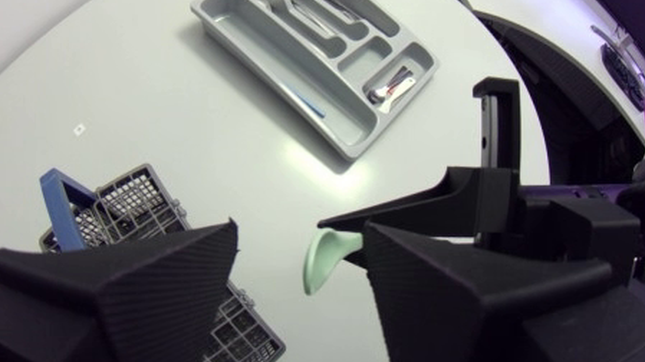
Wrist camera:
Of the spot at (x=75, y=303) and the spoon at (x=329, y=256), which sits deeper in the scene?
spoon at (x=329, y=256)
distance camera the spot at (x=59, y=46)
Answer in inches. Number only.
16.2
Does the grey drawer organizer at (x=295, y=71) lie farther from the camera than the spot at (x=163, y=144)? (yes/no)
Yes.
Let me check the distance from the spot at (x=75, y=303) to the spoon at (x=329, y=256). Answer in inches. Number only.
4.7
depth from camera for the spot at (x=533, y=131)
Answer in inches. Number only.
23.5
